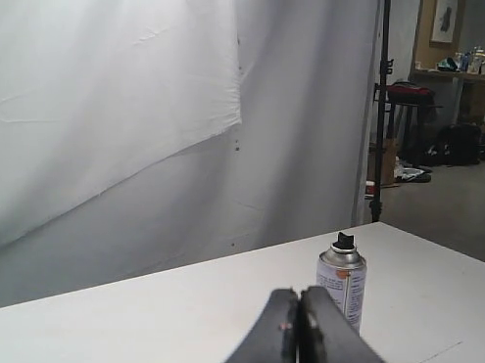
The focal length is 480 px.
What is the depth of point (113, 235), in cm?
105.0
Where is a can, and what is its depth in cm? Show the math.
Position in the image: (342, 282)
Endpoints: (316, 277), (365, 283)
Span in pixels = √((365 - 316)² + (283 - 277)²) = 49 px
Physical span ≈ 5.9 cm
Distance from the camera = focal length × physical span / span in pixels = 480 × 5.9 / 49 = 57.8 cm
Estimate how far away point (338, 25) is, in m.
1.303
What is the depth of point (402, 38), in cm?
558.7
